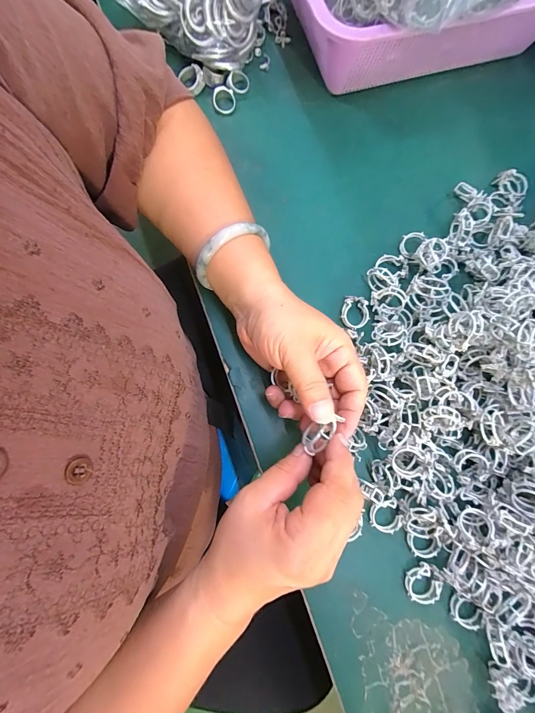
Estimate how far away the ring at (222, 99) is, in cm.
34.4
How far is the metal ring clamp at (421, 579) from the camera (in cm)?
26.4
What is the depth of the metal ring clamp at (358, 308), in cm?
30.5
